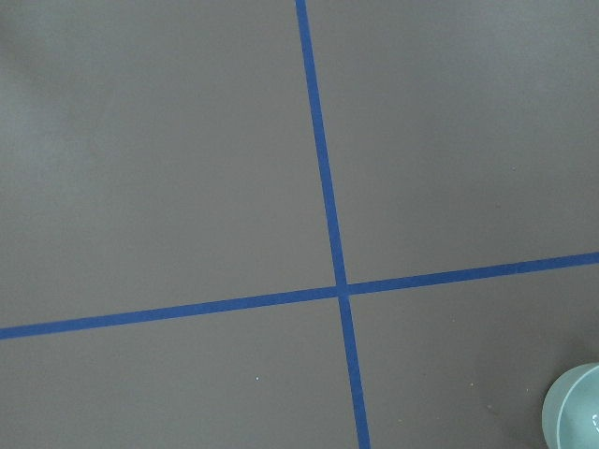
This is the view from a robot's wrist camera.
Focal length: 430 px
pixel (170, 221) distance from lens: 410 mm
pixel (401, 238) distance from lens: 406 mm
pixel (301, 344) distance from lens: 395 mm
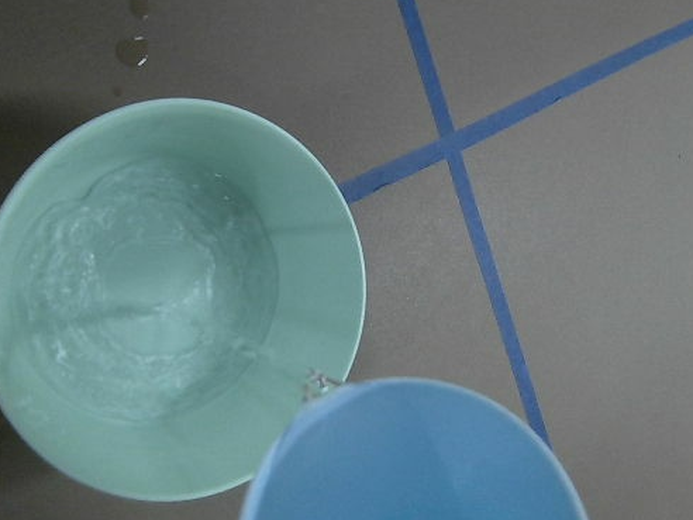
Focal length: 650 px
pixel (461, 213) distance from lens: 317 mm
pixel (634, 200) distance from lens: 392 mm
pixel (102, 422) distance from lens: 217 mm
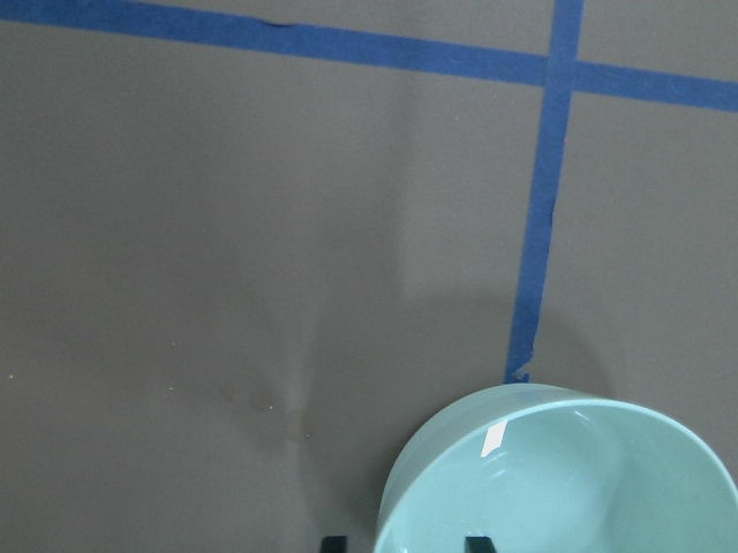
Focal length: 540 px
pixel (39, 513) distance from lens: 185 mm
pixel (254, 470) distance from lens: 191 mm
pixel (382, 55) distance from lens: 173 mm
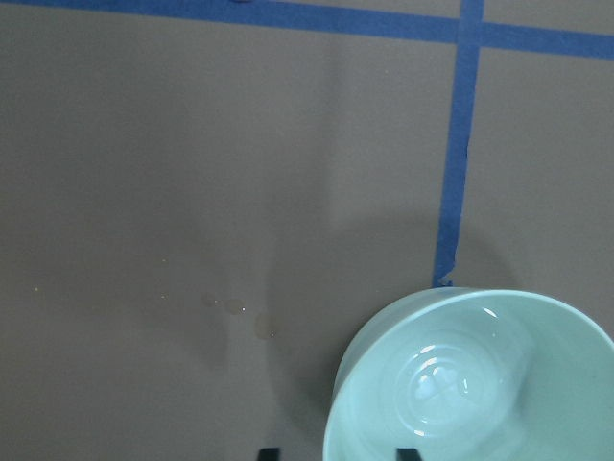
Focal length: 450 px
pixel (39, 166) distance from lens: 178 mm
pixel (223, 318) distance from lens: 193 mm
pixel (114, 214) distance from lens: 183 mm
